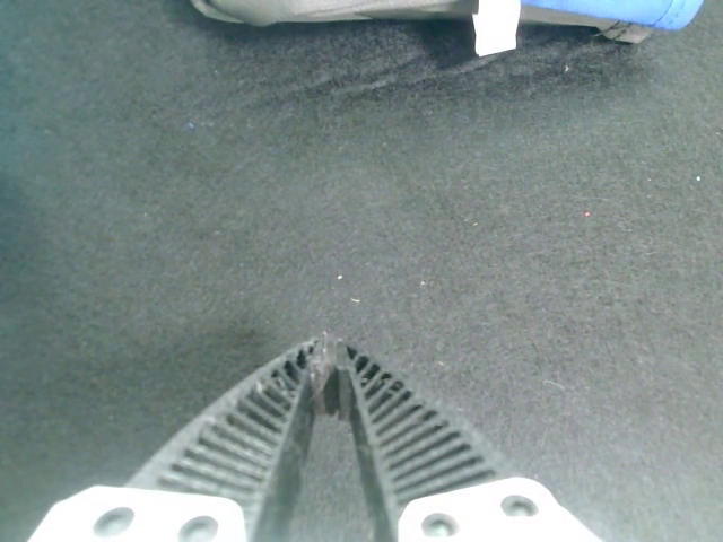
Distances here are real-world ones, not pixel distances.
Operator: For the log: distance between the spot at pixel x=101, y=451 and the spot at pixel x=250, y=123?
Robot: About 11.3 centimeters apart.
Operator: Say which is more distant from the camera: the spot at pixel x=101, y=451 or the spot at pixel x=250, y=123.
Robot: The spot at pixel x=250, y=123 is deeper.
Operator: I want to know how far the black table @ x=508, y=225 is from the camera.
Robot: Roughly 17.8 centimeters from the viewpoint.
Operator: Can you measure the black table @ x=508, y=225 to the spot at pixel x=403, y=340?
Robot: Straight line: 5.5 centimeters.
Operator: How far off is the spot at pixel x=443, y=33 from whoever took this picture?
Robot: 19.8 centimeters, roughly.
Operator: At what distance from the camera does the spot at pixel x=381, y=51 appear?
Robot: It's roughly 19.4 centimeters from the lens.
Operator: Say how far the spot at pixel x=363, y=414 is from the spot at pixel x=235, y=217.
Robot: It's about 9.3 centimeters.
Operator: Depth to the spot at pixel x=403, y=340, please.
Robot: I'd say 16.3 centimeters.
